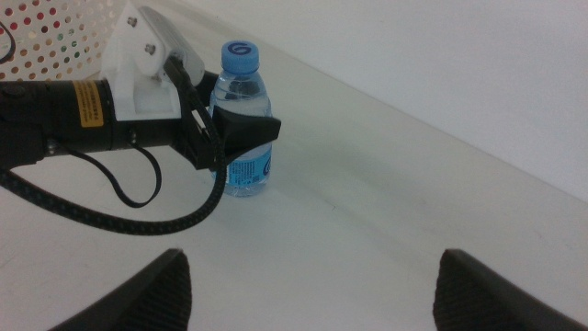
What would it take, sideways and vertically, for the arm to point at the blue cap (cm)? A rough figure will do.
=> Left 5 centimetres / up 4 centimetres.
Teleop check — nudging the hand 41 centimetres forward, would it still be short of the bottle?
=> No.
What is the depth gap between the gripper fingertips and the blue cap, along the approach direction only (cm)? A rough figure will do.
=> About 25 centimetres.
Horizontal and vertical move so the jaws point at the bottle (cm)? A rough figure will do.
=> Left 5 centimetres / up 0 centimetres.
